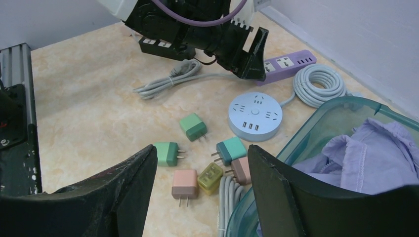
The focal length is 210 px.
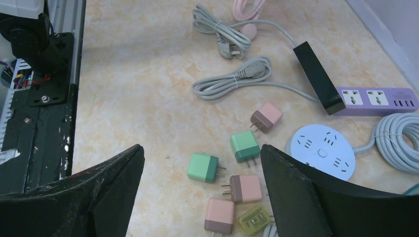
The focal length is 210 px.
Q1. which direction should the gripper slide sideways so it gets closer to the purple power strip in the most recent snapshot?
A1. right

